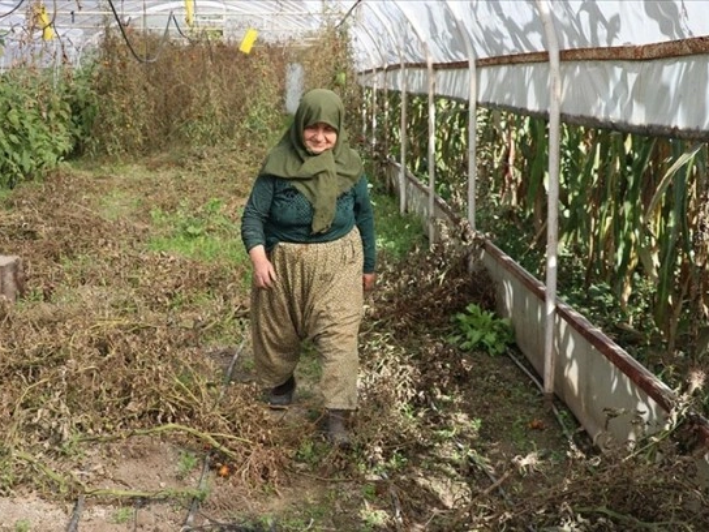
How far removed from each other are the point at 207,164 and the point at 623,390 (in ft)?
30.7

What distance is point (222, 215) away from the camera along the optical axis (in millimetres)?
9254

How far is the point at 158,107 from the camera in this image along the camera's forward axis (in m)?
14.1

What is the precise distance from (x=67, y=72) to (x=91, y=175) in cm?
227

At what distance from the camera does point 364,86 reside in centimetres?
1680

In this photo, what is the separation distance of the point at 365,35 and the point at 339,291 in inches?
462

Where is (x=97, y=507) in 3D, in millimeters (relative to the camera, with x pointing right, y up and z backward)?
(-925, -868, -3488)

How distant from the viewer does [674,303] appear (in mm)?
4693

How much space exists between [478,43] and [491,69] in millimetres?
448

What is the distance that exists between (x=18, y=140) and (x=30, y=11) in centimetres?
253

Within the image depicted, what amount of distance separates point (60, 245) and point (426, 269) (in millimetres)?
2973

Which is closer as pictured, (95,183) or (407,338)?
(407,338)

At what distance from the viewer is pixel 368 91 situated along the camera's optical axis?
651 inches

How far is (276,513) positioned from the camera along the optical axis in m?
3.53

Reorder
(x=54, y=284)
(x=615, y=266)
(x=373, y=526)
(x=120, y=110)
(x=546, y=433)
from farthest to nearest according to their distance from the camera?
(x=120, y=110), (x=54, y=284), (x=615, y=266), (x=546, y=433), (x=373, y=526)

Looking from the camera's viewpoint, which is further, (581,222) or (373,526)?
(581,222)

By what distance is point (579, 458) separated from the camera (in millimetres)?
3257

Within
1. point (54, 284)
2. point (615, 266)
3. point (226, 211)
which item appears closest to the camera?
point (615, 266)

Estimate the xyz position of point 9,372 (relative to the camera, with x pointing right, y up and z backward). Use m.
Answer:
(-1.61, -0.50, -4.53)

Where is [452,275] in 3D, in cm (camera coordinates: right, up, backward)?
(61, -6, -607)

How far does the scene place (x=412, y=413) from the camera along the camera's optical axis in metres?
4.52

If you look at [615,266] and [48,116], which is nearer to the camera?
[615,266]

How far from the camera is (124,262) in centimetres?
709
